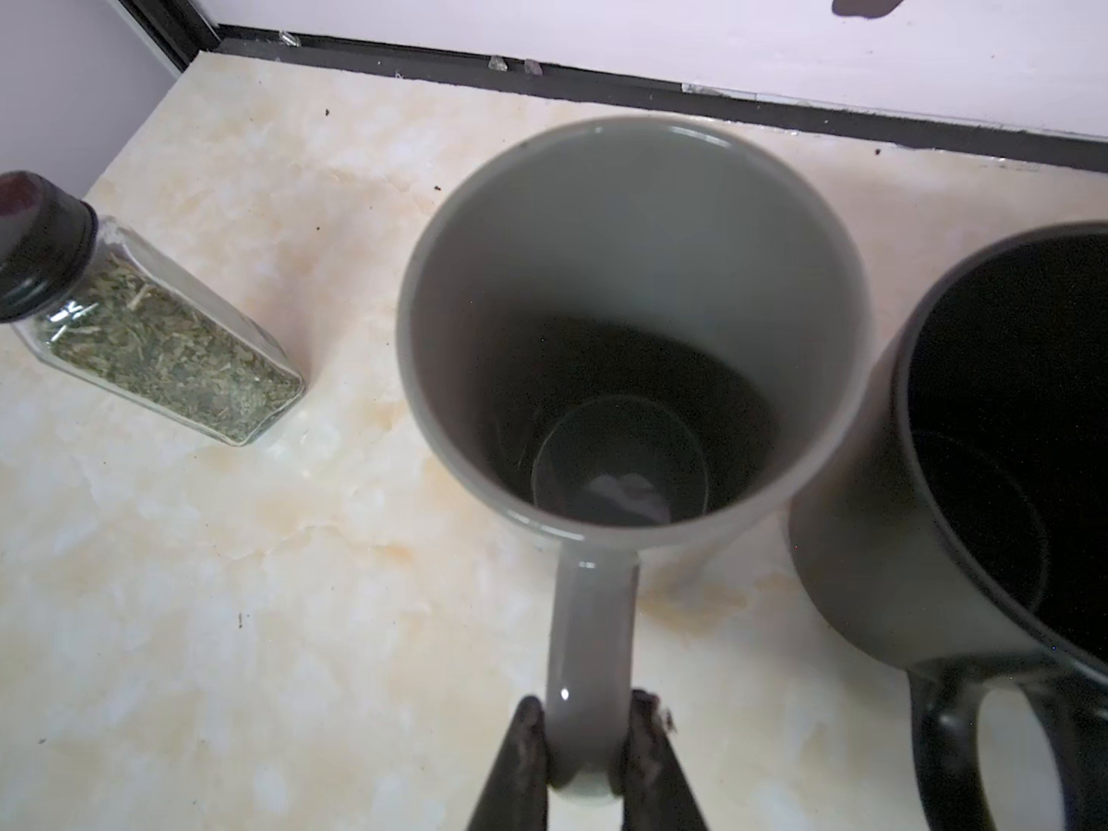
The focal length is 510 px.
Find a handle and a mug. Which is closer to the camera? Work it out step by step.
Handle: at (582, 674), depth ≈ 8.1 cm
Mug: at (1055, 526), depth ≈ 15.9 cm
Comparison: 8.1 < 15.9
Closer: handle
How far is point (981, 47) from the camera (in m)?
0.224
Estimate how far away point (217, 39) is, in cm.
39.0
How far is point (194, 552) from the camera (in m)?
0.220
